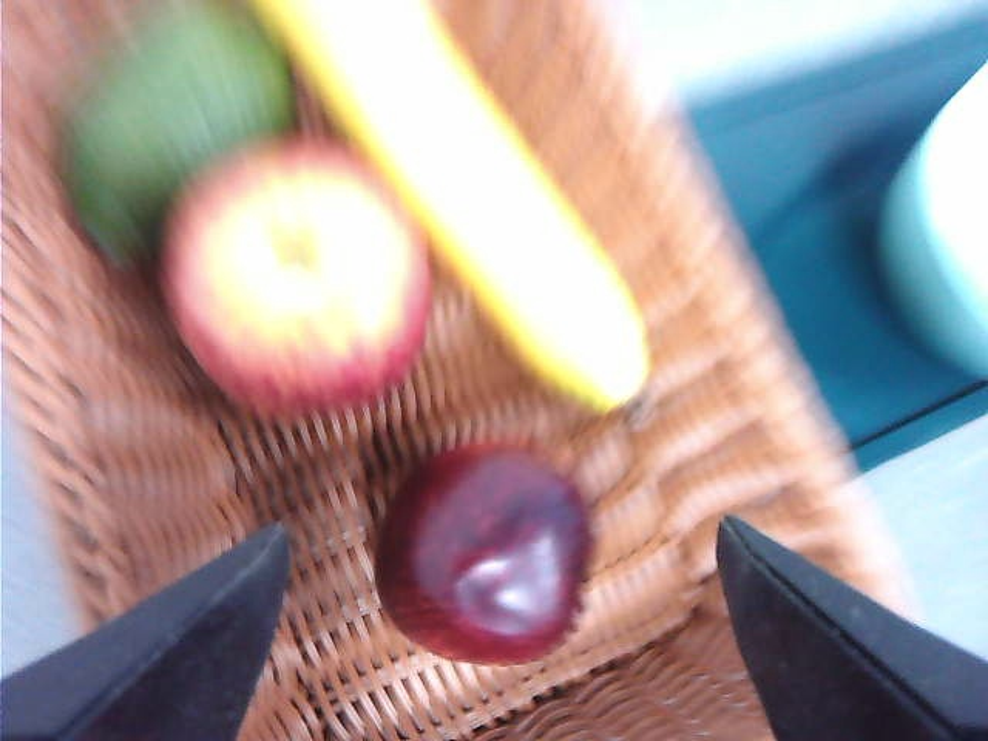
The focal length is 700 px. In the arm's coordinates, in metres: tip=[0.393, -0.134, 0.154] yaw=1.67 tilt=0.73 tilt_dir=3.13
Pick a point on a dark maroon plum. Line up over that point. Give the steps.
Dark maroon plum: pixel (485, 536)
Going straight down, the gripper lands at: (488, 570)
Gap right in the image ≈ 0.000 m
Gap up in the image ≈ 0.008 m
Image right, in the arm's axes = (cos(yaw), sin(yaw)) = (cos(1.67), sin(1.67)) = (-0.099, 0.995)
Image up, in the arm's axes = (-sin(yaw), cos(yaw)) = (-0.995, -0.099)
Move = gap right · image right + gap up · image up = 0.000 · (-0.099, 0.995) + 0.008 · (-0.995, -0.099) = (-0.008, -0.001) m
Goal = tip + move = (0.393, -0.134) + (-0.008, -0.001) = (0.385, -0.135) m
Length of the move = √((-0.008)² + (-0.001)²) = 0.008 m
Lined up before moving (within 0.02 m)? 0.008 < 0.02, so yes
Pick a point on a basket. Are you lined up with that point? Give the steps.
Basket: pixel (159, 471)
Going straight down, the gripper lands at: (488, 570)
Gap right in the image ≈ -0.092 m
Gap up in the image ≈ 0.030 m
Image right, in the arm's axes = (cos(yaw), sin(yaw)) = (cos(1.67), sin(1.67)) = (-0.099, 0.995)
Image up, in the arm's axes = (-sin(yaw), cos(yaw)) = (-0.995, -0.099)
Move = gap right · image right + gap up · image up = -0.092 · (-0.099, 0.995) + 0.030 · (-0.995, -0.099) = (-0.021, -0.095) m
Goal = tip + move = (0.393, -0.134) + (-0.021, -0.095) = (0.372, -0.229) m
Length of the move = √((-0.021)² + (-0.095)²) = 0.097 m
Lined up (within 0.02 m)? 0.097 ≥ 0.02, so no
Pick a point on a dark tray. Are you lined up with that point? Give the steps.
Dark tray: pixel (808, 150)
Going straight down, the gripper lands at: (488, 570)
Gap right in the image ≈ 0.145 m
Gap up in the image ≈ 0.184 m
Image right, in the arm's axes = (cos(yaw), sin(yaw)) = (cos(1.67), sin(1.67)) = (-0.099, 0.995)
Image up, in the arm's axes = (-sin(yaw), cos(yaw)) = (-0.995, -0.099)
Move = gap right · image right + gap up · image up = 0.145 · (-0.099, 0.995) + 0.184 · (-0.995, -0.099) = (-0.197, 0.126) m
Goal = tip + move = (0.393, -0.134) + (-0.197, 0.126) = (0.196, -0.008) m
Length of the move = √((-0.197)² + 0.126²) = 0.234 m
Lined up (within 0.02 m)? 0.234 ≥ 0.02, so no
